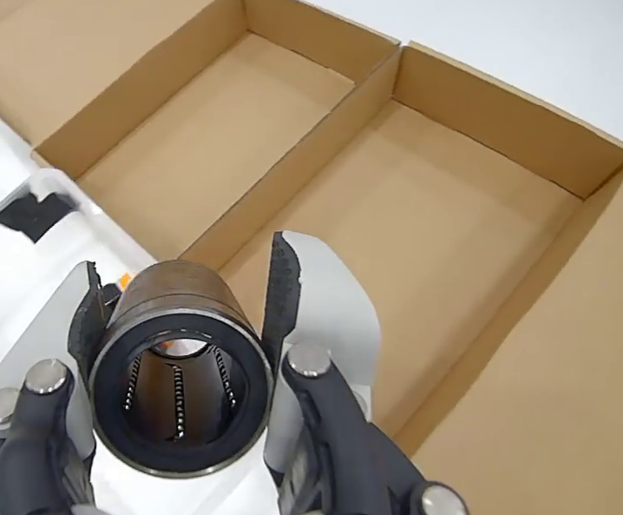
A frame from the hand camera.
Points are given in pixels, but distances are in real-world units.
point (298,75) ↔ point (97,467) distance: 46.1 cm.
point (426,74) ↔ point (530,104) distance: 9.6 cm.
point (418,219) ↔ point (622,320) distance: 16.9 cm.
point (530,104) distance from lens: 39.8 cm.
